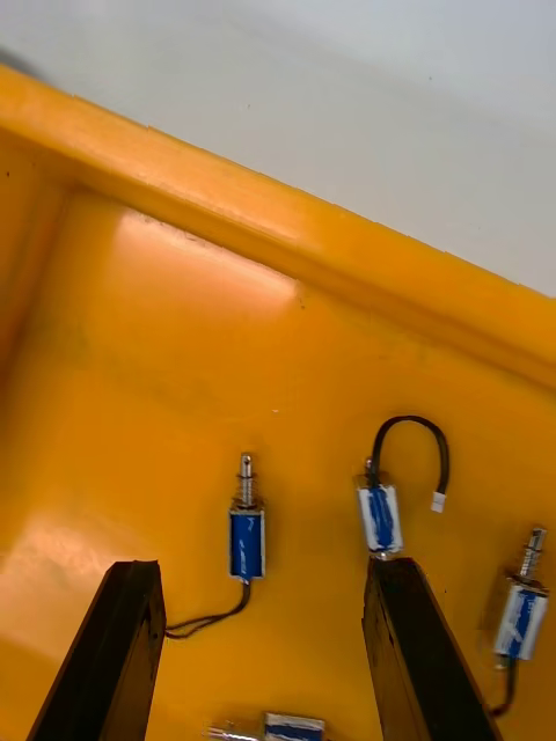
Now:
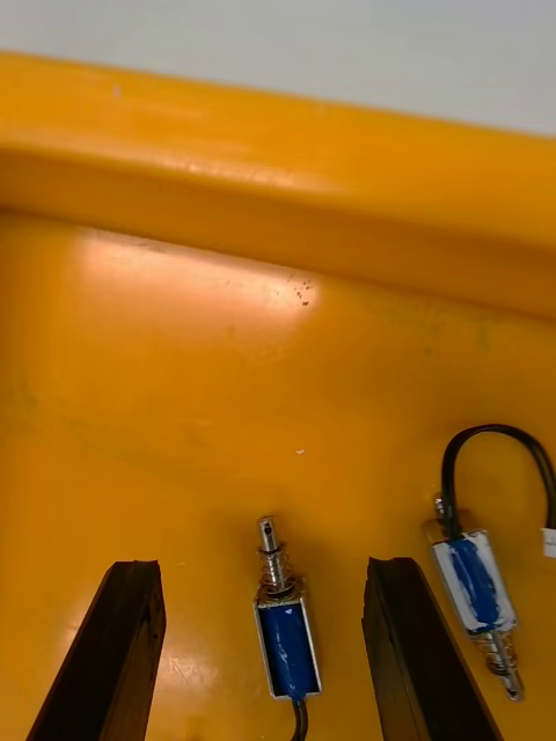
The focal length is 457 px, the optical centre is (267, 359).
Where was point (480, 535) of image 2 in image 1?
[390, 487]
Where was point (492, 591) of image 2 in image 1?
[391, 526]
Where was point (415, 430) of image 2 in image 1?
[362, 410]
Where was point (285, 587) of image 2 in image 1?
[251, 503]
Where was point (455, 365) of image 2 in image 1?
[399, 371]
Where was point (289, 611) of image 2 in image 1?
[251, 520]
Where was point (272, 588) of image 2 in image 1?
[242, 502]
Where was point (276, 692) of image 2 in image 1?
[232, 572]
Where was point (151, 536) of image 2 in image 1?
[159, 454]
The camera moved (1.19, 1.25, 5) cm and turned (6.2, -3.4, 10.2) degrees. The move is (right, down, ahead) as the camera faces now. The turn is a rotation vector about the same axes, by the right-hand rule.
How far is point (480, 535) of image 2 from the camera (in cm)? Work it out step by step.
Same point in image 1: (390, 487)
Lens distortion: small
Corrected for the turn = (390, 487) rotated by (-6.2, 3.4, -10.2) degrees = (451, 517)
Shift in x = 451 - 480 = -29 px
Pixels from centre = 451 - 267 = 184 px
Depth = (focal length * move right - pixels from centre * move ahead) / shift = (457 * 1.19 - 184 * 5) / (-29) = (543.83 - 920) / (-29) = -376.17 / (-29) = 13.0 cm
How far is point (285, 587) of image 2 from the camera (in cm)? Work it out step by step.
Same point in image 1: (251, 503)
Lens distortion: small
Corrected for the turn = (251, 503) rotated by (-6.2, 3.4, -10.2) degrees = (309, 558)
Shift in y = 558 - 587 = -29 px
Pixels from centre = 558 - 359 = 199 px
Depth = (focal length * move down - pixels from centre * move ahead) / shift = (457 * 1.25 - 199 * 5) / (-29) = (571.25 - 995) / (-29) = -423.75 / (-29) = 14.6 cm
